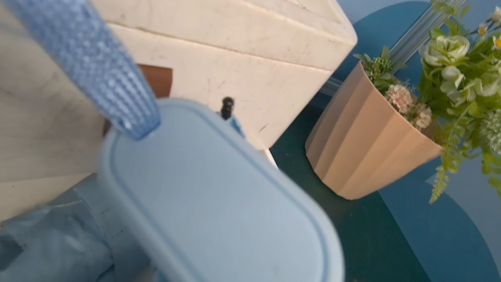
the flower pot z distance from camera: 40.8cm
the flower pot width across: 16.1cm
